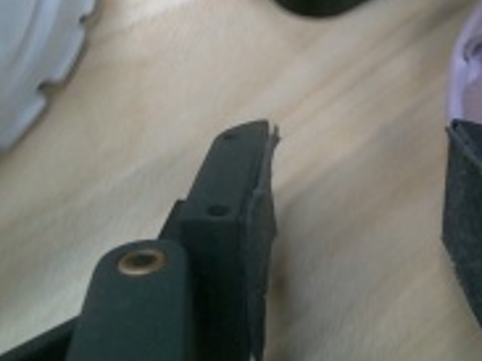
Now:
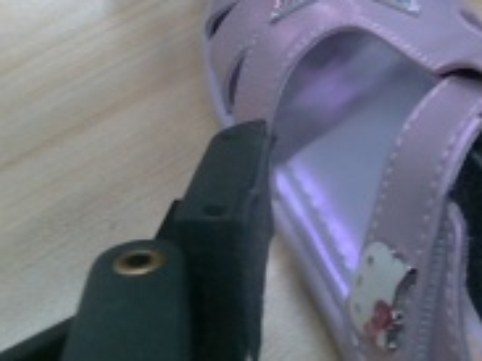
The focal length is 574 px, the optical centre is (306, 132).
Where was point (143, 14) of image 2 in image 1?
[358, 82]
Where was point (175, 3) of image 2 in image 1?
[396, 64]
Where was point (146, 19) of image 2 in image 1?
[362, 90]
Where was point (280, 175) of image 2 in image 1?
out of view
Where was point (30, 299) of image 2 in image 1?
out of view
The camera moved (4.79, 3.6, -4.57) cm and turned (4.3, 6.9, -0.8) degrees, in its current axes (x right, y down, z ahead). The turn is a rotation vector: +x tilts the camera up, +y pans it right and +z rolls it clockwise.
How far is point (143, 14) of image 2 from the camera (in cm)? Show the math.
In image 1: (358, 82)
Lens distortion: small
Without the rotation = (358, 82) rotated by (-4.3, -6.9, 0.8) degrees = (289, 126)
Disparity in x = 289 - 143 = 146 px
Pixels from centre = 289 - 306 = -17 px
Depth = (focal length * move right - pixels from centre * move ahead) / disparity = (574 * 4.79 - (-17) * (-4.57)) / 146 = (2749.46 - 77.69) / 146 = 2671.77 / 146 = 18.3 cm
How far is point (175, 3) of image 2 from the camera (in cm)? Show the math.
In image 1: (396, 64)
Lens distortion: small
Without the rotation = (396, 64) rotated by (-4.3, -6.9, 0.8) degrees = (326, 109)
Disparity in x = 326 - 175 = 151 px
Pixels from centre = 326 - 306 = 20 px
Depth = (focal length * move right - pixels from centre * move ahead) / disparity = (574 * 4.79 - 20 * (-4.57)) / 151 = (2749.46 - (-91.4)) / 151 = 2840.86 / 151 = 18.8 cm
